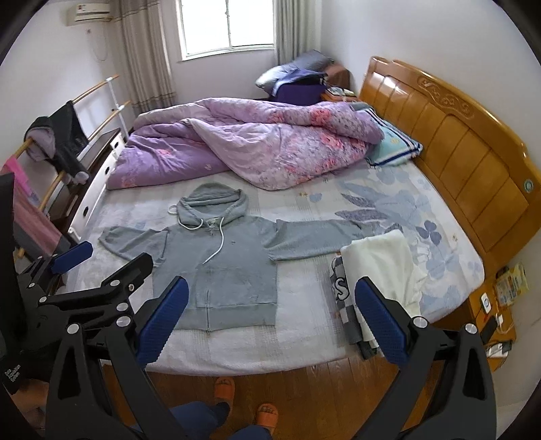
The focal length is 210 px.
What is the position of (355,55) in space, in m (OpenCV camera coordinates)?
(0.944, -1.823, 1.621)

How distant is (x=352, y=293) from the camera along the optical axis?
1.811ft

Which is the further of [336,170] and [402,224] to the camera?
[336,170]

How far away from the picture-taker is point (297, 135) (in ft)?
3.305

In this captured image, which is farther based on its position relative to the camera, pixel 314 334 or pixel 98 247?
pixel 98 247

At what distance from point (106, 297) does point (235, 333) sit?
1.881 ft

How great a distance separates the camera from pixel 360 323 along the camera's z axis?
0.505 meters

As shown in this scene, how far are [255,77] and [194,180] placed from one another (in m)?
2.625

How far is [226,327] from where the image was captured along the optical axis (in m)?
0.582

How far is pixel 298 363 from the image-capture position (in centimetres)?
52.5

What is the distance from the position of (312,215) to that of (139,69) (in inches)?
130.17

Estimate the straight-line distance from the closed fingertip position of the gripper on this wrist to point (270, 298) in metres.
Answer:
0.559

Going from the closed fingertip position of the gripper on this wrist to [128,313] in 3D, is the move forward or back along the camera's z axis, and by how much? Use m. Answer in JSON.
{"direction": "back", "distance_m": 0.046}

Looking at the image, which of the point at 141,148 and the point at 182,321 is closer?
the point at 182,321

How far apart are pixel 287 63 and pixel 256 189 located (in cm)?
263.6

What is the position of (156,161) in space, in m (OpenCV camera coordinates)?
(-0.641, -0.335, 1.022)

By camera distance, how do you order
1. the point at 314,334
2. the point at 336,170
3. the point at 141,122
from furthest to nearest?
the point at 141,122 > the point at 336,170 > the point at 314,334

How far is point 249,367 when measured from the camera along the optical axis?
514 mm

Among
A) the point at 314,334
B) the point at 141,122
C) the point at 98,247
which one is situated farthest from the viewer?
the point at 141,122

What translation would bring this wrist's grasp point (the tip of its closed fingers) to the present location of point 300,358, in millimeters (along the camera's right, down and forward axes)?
(91, 382, 401)

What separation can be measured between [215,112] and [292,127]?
66.0 cm

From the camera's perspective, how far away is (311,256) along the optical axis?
2.436 ft

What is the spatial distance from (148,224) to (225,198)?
1.258 ft

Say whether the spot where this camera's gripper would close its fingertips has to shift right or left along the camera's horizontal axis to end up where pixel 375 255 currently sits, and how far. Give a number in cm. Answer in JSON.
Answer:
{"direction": "right", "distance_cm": 32.2}

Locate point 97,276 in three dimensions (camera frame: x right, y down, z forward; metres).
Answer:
(-0.759, 0.246, 0.655)

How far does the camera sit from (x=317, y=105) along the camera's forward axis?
1.028 metres

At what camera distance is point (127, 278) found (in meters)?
0.114
